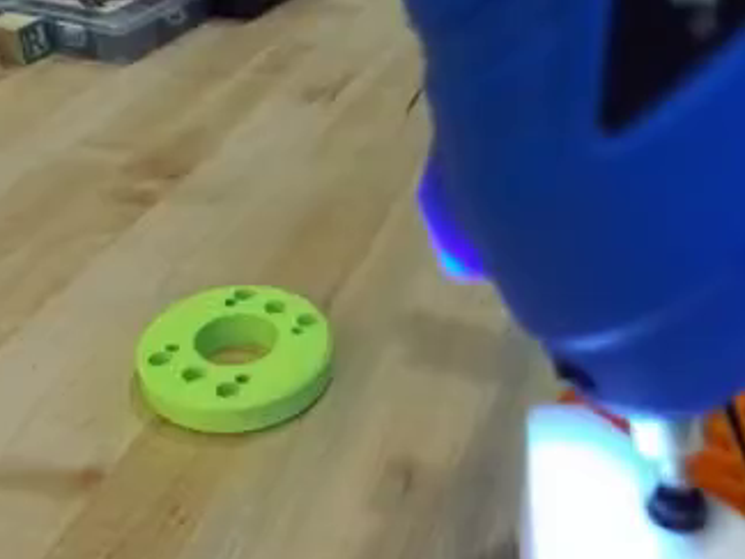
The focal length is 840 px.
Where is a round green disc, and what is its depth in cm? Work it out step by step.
Position in the image: (233, 364)
Edge pixels: (136, 358), (329, 358)
Size in the image = 329 − 136 = 193 px
Actual size ≈ 8.5 cm
Depth = focal length × actual size / size in the image = 840 × 8.5 / 193 = 37.0 cm
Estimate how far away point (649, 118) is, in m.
0.096
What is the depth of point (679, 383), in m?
0.126
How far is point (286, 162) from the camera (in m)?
0.566
